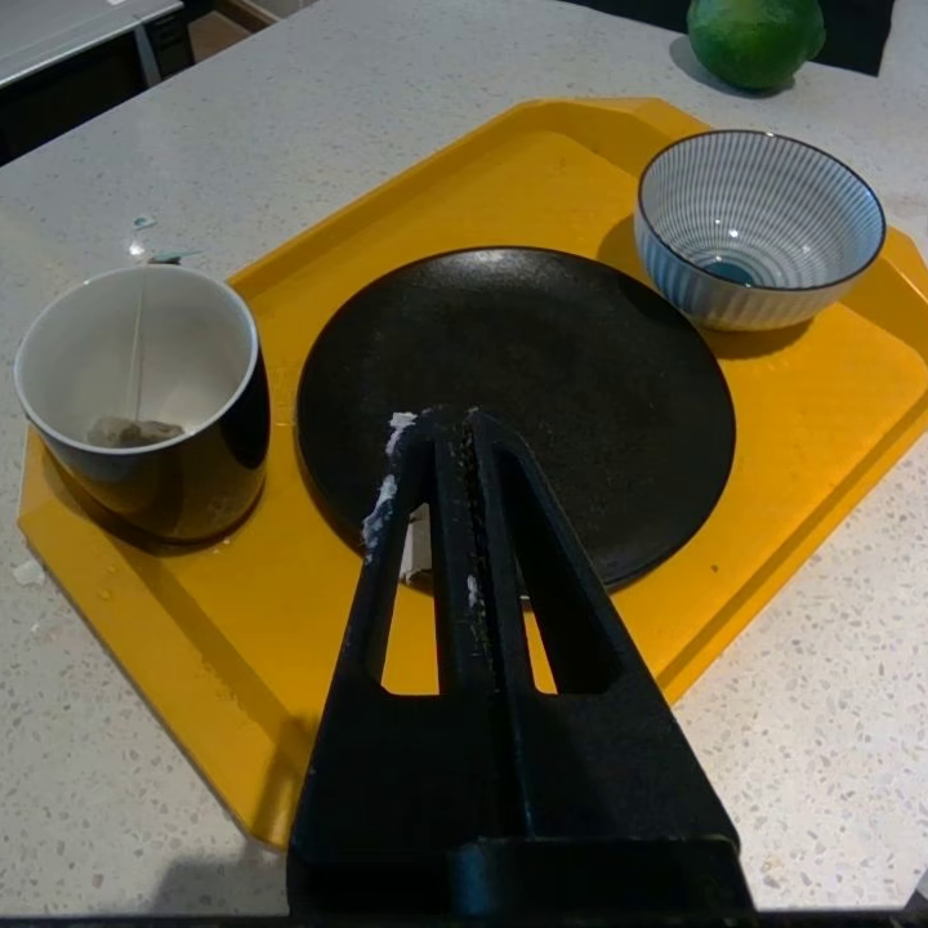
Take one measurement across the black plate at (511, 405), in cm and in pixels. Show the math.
Physical span ≈ 20.5 cm
Edges: (303, 370), (733, 444)
Span in pixels = sqrt((733 - 303)^2 + (444 - 370)^2) = 436 px
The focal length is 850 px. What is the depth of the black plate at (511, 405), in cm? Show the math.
Depth = focal length * physical span / span in pixels = 850 * 20.5 / 436 = 40.0 cm
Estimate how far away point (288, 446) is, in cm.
40.4
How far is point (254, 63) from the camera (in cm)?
58.9
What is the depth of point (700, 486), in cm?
37.8
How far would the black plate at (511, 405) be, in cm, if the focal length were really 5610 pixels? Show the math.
Depth = focal length * physical span / span in pixels = 5610 * 20.5 / 436 = 263.8 cm
